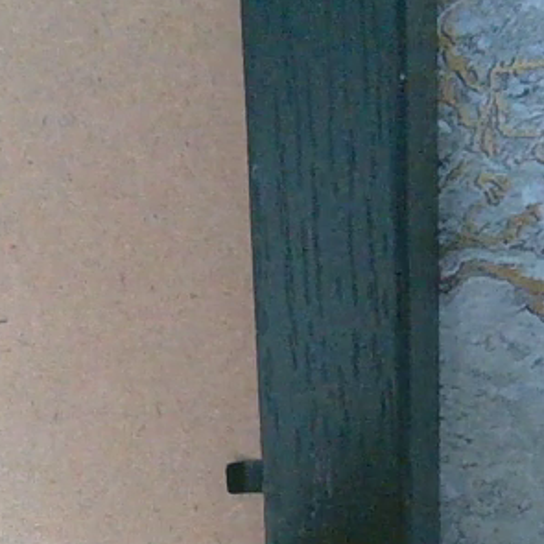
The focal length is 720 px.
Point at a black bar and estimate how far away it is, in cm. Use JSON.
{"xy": [340, 10], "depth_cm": 8.2}
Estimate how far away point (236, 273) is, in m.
0.111
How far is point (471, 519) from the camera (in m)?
0.108
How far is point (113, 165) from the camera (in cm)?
11.4
